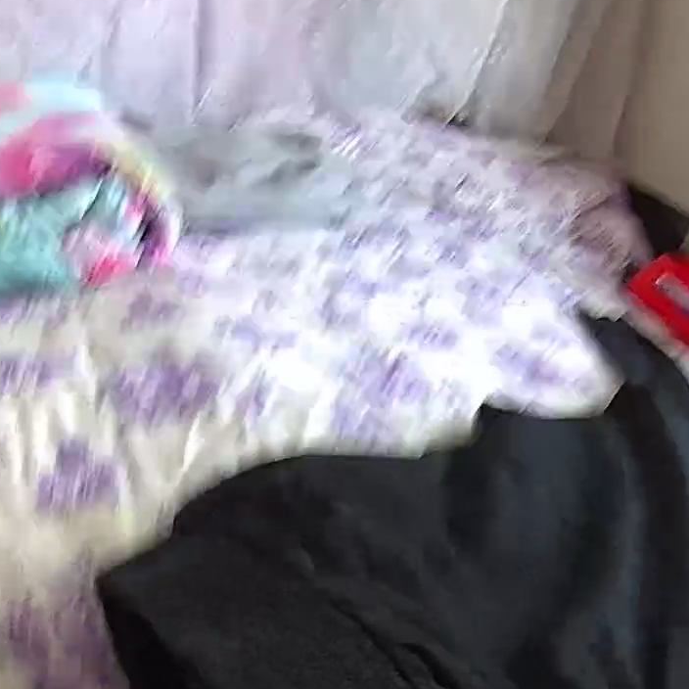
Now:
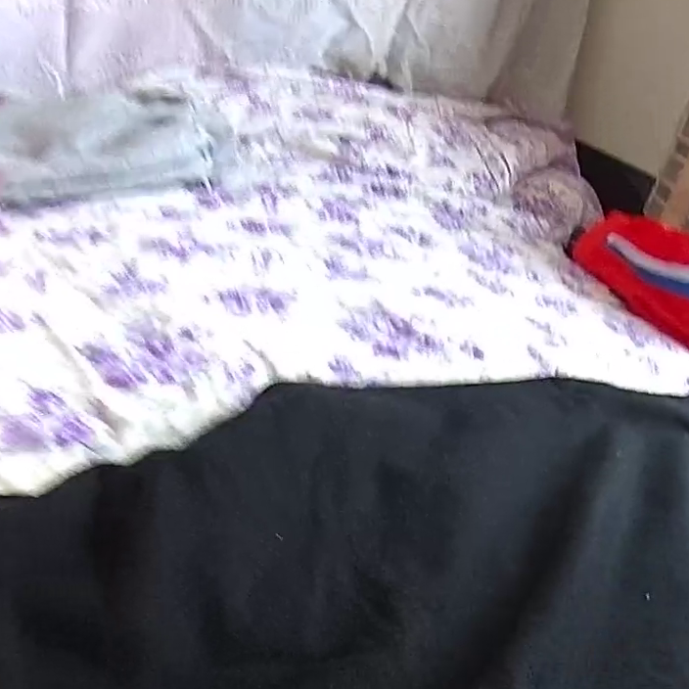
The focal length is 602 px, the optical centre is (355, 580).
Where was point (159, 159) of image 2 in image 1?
[307, 199]
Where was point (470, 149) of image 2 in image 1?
[538, 191]
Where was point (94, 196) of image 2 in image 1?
[259, 228]
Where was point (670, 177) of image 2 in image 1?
out of view
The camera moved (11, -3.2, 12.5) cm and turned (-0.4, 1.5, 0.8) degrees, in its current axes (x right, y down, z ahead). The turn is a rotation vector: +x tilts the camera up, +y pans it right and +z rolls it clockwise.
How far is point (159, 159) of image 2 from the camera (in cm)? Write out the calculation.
Same point in image 1: (307, 199)
Lens distortion: too large to triangulate
Estimated depth ≈ 43.0 cm
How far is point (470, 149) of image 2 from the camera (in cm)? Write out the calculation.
Same point in image 1: (538, 191)
Lens distortion: too large to triangulate
Estimated depth ≈ 72.3 cm
